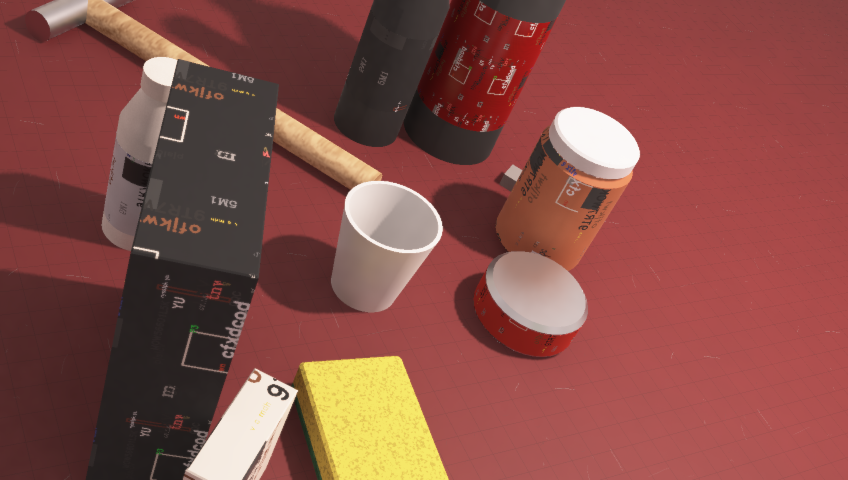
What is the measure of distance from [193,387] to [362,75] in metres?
0.398

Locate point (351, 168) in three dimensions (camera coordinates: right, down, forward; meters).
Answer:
(-0.059, -0.058, 0.797)

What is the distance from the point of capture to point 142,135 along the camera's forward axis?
0.622m

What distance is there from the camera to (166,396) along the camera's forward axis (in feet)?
1.638

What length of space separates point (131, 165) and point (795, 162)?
0.773 metres

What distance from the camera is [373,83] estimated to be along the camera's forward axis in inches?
32.38

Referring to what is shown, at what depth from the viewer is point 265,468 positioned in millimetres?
597

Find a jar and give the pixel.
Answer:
[568, 186]

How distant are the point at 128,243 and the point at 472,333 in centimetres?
25.9

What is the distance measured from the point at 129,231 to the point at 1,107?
168 mm

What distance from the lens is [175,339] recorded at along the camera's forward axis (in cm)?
46.9

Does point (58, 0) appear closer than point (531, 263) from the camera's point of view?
No

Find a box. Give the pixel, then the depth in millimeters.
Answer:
[187,274], 440 millimeters

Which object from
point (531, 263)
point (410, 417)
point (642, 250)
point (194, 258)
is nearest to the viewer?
point (194, 258)

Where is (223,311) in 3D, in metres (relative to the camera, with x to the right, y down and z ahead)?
(-0.094, 0.033, 0.457)

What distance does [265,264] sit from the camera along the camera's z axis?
0.721m

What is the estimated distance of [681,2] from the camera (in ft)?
4.351

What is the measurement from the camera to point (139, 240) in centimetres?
43.5

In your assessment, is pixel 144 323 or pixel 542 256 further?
pixel 542 256
